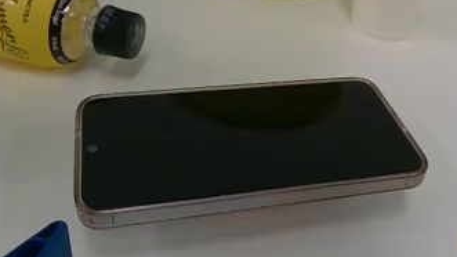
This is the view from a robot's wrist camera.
> Which is nearest the camera out of the phone and the yellow-labelled bottle?
the phone
> Estimate the true distance between the phone @ (249,145) and the yellow-labelled bottle @ (24,24). A rough figure will do.
about 0.16 m
> Give the true size of the phone along its longest axis. A rough figure will do.
about 0.16 m
